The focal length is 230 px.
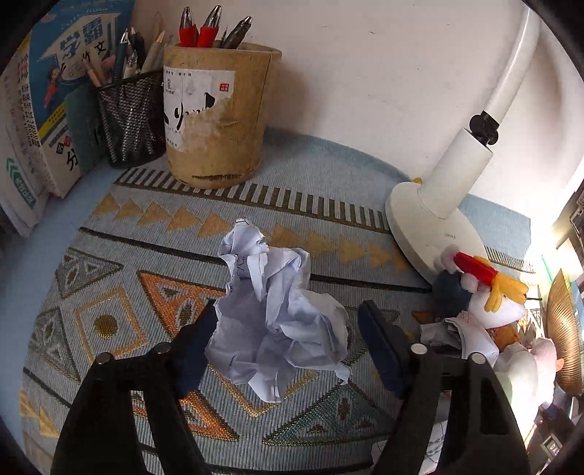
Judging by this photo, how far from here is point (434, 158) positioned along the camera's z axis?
0.762 feet

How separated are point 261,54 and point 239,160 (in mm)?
89

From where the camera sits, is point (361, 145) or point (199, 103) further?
point (361, 145)

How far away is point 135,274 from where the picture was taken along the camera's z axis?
120 millimetres

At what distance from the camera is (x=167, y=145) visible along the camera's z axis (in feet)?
0.514

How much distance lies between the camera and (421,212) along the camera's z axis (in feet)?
0.662

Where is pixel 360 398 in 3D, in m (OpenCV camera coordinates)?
(0.042, 0.090, 0.104)

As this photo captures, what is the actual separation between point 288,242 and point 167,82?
152 millimetres

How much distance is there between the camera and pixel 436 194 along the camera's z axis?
0.650 feet

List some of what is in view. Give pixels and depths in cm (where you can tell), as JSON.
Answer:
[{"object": "patterned mat", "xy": [120, 292], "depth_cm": 11.0}, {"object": "big crumpled white paper ball", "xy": [277, 314], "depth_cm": 9.2}, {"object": "bamboo pen holder", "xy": [215, 121], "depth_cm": 13.3}, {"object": "mesh pen cup", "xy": [131, 117]}]

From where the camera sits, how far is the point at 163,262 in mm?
131

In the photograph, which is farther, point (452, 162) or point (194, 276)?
point (452, 162)

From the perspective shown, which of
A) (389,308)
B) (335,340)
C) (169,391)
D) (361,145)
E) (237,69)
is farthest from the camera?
(361,145)

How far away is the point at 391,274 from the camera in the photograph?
0.543 feet

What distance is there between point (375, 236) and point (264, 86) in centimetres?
15.3

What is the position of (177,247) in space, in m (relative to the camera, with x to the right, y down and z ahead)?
(-0.076, 0.003, 0.140)

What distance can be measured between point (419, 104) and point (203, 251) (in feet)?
0.865

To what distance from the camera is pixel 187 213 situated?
0.525ft
